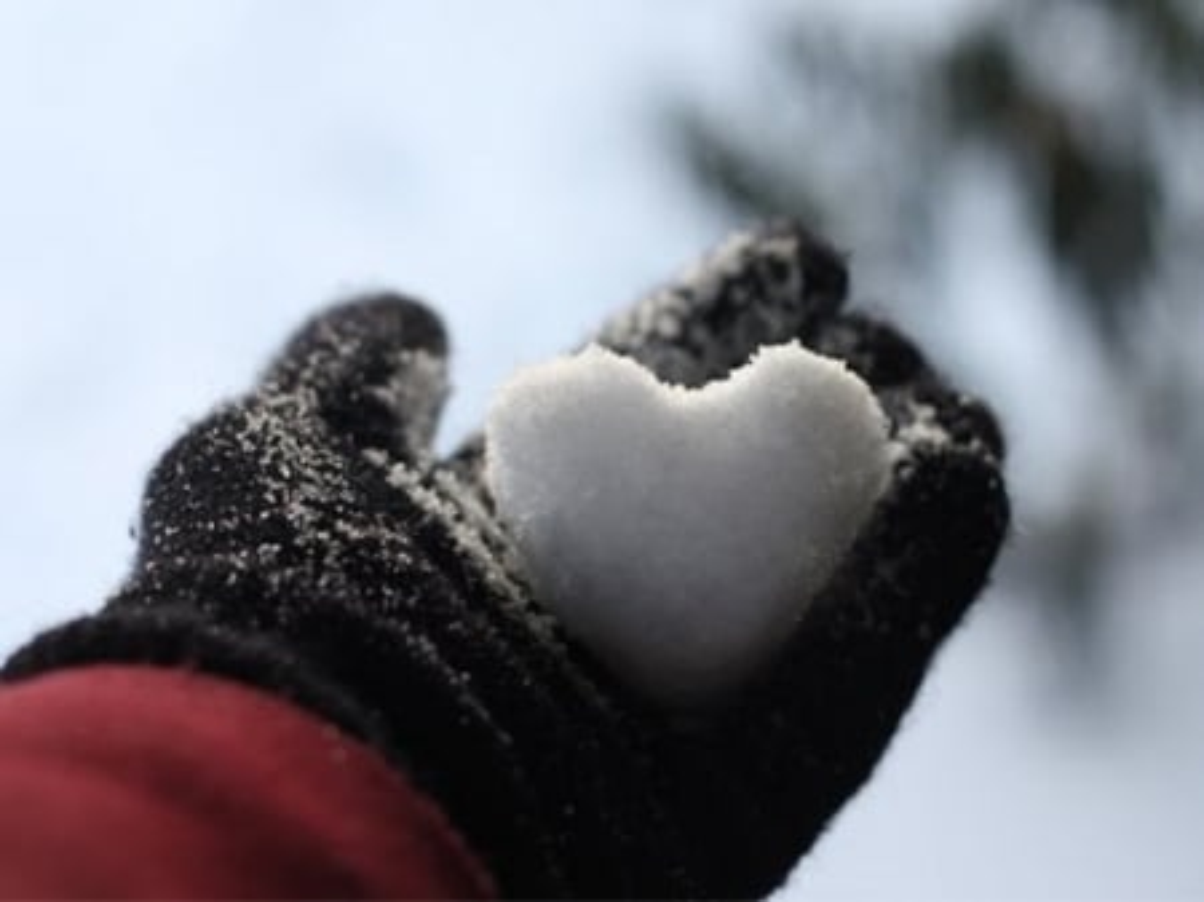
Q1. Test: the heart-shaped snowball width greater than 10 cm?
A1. Nope

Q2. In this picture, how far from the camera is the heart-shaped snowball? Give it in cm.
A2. 55.3 cm

